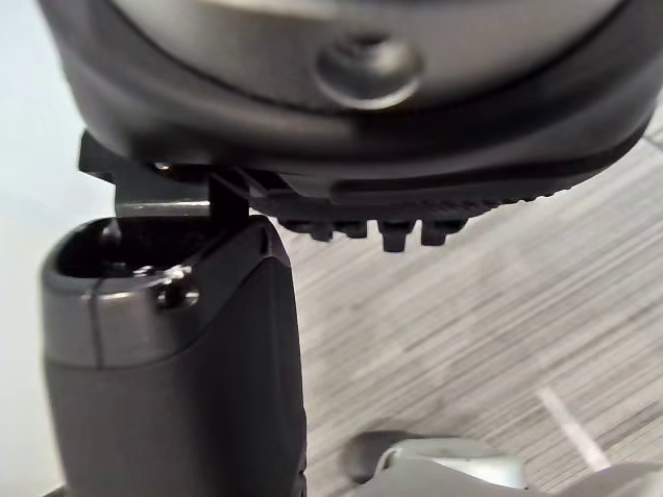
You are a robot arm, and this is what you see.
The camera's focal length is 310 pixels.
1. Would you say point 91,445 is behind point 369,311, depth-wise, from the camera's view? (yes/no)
No
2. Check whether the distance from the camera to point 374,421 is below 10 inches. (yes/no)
No
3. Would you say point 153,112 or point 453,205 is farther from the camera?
Point 453,205
